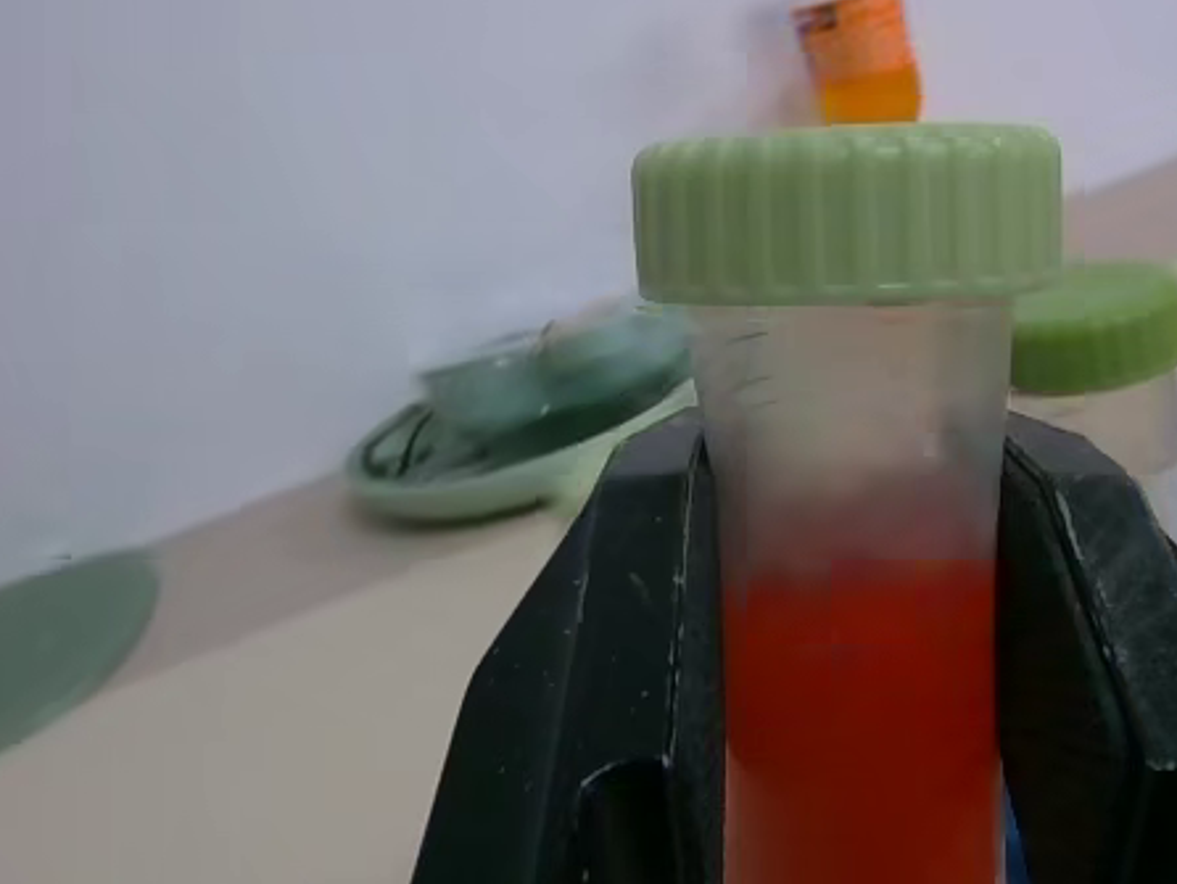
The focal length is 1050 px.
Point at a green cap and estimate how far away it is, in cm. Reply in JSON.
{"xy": [856, 215], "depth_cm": 7.1}
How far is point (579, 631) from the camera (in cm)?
6.6
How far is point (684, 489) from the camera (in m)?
0.08
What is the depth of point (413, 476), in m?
0.52
